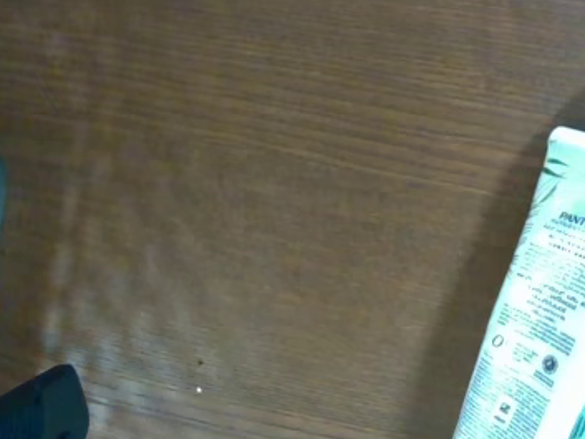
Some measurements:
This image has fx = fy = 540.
Depth reading at the spot at pixel (234, 85)? In inches, please.
11.9 inches.

I need the actual distance from the spot at pixel (320, 252) to the spot at pixel (353, 103), not the on-screen one. In inches, please.
3.2 inches.

Tell me the distance from the camera to the spot at pixel (265, 209). In inches, please.
11.9 inches.

What's the depth of the spot at pixel (373, 17) in this frame? In inches, please.
11.0 inches.

